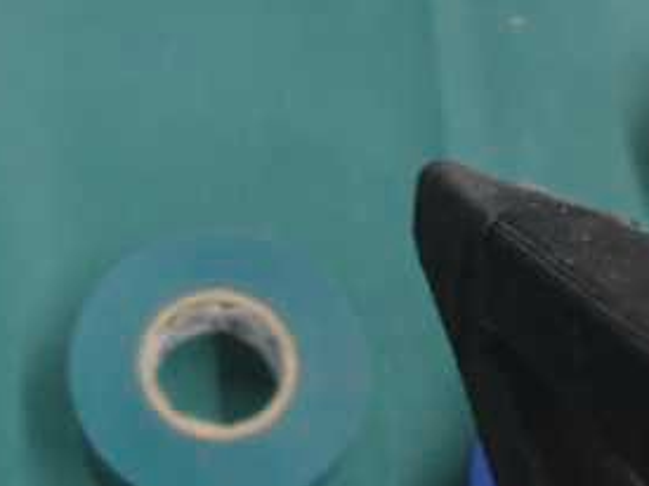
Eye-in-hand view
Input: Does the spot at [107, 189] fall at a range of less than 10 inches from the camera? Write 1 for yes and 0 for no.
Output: 0
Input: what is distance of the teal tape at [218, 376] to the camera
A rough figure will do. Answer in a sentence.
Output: The distance from the camera to the teal tape at [218, 376] is 15 inches.
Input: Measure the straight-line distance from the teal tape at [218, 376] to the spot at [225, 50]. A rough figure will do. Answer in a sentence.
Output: distance from the teal tape at [218, 376] to the spot at [225, 50] is roughly 4 inches
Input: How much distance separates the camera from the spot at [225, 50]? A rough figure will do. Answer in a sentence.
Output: The spot at [225, 50] is at a depth of 16 inches.
